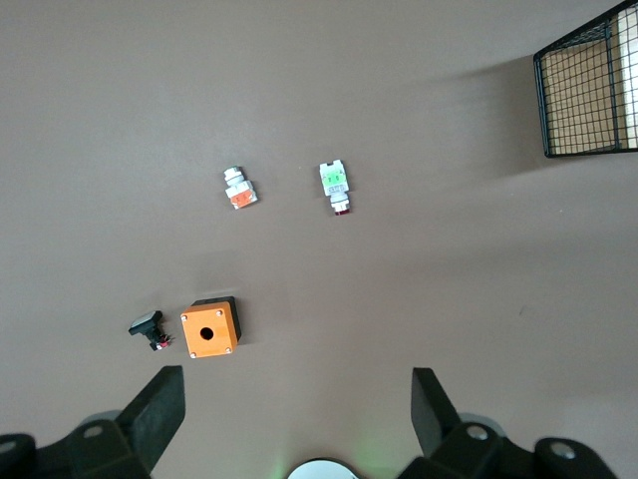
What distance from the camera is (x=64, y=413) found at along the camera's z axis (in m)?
0.72

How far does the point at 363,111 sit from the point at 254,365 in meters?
0.47

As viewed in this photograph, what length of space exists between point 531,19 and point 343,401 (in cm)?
69.1

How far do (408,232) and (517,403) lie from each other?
0.38 meters

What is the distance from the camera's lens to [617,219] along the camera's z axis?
62.1 cm

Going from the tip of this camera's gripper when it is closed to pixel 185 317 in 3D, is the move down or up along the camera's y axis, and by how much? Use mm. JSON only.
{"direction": "down", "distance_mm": 56}

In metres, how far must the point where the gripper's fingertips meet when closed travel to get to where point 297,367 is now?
0.55

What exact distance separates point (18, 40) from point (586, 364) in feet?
3.54

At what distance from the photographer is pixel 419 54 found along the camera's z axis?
58.5cm

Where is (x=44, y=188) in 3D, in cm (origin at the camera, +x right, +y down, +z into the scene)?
(-46.6, -9.3, 64.3)

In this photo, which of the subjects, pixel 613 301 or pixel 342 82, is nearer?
pixel 342 82

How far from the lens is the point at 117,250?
2.165 feet

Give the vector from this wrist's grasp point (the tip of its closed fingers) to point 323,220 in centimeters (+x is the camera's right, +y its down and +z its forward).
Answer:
(1.3, -10.1, 47.4)

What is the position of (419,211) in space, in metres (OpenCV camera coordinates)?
(0.158, -0.053, 0.630)

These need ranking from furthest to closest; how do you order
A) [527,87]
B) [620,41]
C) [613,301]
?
[613,301], [527,87], [620,41]

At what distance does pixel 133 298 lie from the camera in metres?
0.68

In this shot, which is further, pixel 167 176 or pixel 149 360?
pixel 149 360

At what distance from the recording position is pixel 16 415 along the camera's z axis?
72.8 cm

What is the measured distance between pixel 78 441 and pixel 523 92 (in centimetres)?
67.9

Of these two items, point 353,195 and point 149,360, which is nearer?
point 353,195

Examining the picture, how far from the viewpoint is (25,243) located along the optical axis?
662 mm

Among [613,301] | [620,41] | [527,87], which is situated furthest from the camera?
[613,301]

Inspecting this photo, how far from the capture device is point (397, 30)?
579 mm

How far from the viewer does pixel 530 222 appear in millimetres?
627

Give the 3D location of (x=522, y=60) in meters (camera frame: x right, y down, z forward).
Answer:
(0.305, -0.278, 0.582)

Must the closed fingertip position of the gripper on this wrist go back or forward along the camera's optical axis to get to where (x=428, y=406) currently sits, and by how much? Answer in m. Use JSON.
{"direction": "back", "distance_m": 0.038}

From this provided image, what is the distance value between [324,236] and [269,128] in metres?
0.19
